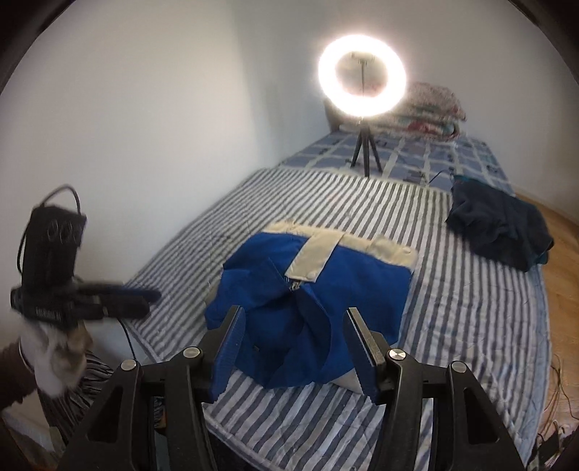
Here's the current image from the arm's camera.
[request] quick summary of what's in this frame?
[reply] A wrist-camera view of dark gripper fingers over a striped cloth with dark garments on it, next to a white wall in a bright room.
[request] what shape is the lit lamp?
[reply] It's a ring.
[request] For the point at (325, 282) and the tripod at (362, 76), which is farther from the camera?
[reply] The tripod.
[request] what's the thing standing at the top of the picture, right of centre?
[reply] It's a ring light on a tripod.
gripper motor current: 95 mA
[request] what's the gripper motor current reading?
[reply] The gripper motor current is 95 mA.
